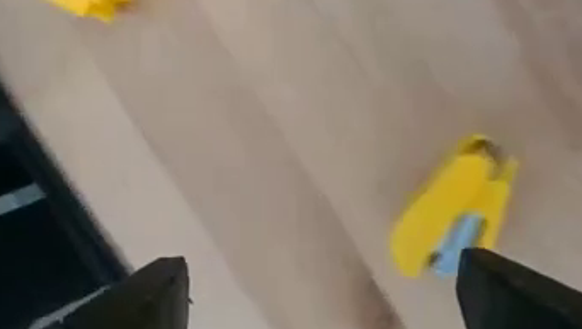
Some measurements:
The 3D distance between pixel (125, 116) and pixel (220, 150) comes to 4 cm.
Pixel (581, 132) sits 14 cm from the camera.
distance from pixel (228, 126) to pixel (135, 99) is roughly 4 cm
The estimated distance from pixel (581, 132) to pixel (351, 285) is 8 cm.
